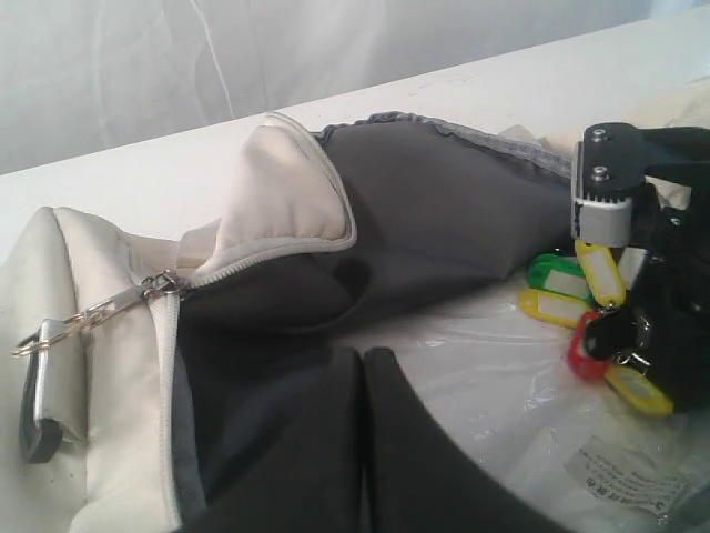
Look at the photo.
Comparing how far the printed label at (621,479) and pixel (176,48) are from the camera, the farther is pixel (176,48).
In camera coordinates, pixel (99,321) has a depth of 16.9 centimetres.
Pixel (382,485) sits 6.9 centimetres from the camera.
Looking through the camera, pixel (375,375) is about 10.0 centimetres away.
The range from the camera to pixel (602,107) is 59.3 centimetres.
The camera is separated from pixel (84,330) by 17.3 centimetres.
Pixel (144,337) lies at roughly 16.3 centimetres from the camera.
